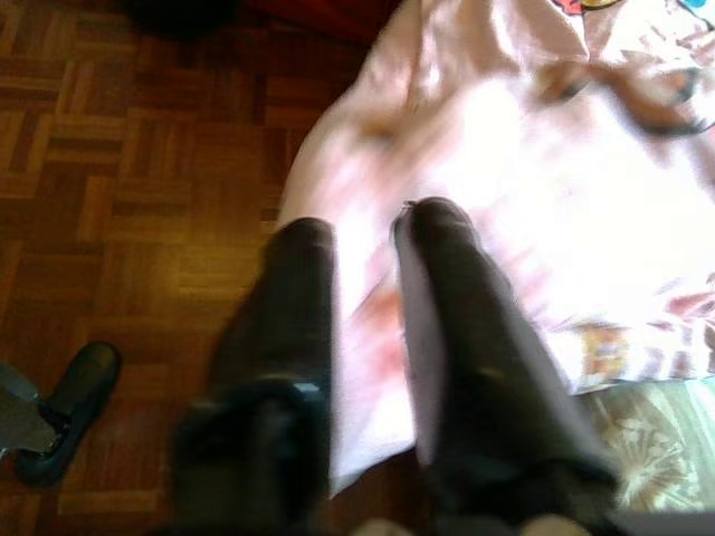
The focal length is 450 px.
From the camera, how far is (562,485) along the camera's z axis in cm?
6.0

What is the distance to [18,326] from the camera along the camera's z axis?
0.695 meters

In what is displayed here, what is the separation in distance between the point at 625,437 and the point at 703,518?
370 mm

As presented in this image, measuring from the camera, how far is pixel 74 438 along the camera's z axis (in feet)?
2.042

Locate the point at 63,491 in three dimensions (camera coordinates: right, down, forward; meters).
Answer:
(-0.410, 0.321, 0.625)

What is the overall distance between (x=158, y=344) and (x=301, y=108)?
1.746 ft

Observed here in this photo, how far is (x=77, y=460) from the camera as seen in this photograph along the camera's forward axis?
642mm

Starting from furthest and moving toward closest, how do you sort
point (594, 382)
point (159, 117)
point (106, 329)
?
point (159, 117) → point (106, 329) → point (594, 382)

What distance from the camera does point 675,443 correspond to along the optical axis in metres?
0.349

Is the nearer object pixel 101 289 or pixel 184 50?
pixel 101 289

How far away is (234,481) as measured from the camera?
0.210 ft

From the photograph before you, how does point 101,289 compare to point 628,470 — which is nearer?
point 628,470

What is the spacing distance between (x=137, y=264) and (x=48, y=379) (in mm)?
215

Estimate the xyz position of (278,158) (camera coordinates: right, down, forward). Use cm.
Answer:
(-14.9, -20.7, 87.0)

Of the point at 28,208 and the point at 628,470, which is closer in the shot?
the point at 628,470

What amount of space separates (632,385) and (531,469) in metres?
0.372

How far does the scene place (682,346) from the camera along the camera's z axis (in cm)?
36.3

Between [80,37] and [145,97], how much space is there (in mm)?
206

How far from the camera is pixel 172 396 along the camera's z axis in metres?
0.687

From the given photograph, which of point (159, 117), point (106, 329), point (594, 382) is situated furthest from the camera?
point (159, 117)

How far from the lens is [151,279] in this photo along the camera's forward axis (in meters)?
0.746

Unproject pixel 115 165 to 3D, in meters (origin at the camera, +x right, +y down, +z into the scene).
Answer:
(-0.442, -0.182, 0.818)

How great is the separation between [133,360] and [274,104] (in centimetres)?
55.3
